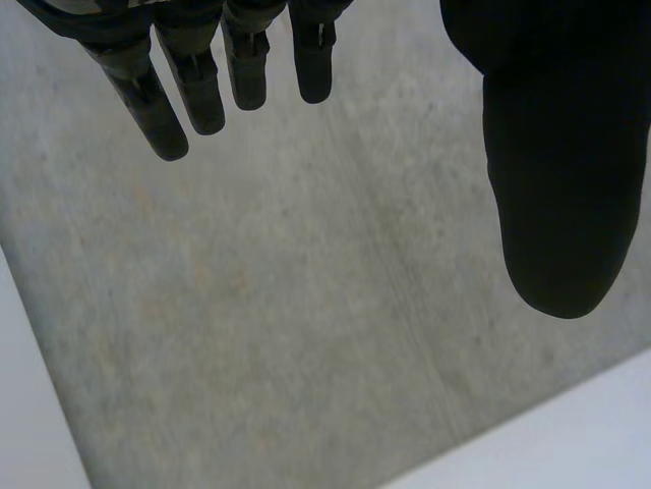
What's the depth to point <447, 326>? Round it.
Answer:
Approx. 70 centimetres
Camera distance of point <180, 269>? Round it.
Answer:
Approx. 65 centimetres
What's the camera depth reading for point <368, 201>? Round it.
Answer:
Approx. 70 centimetres
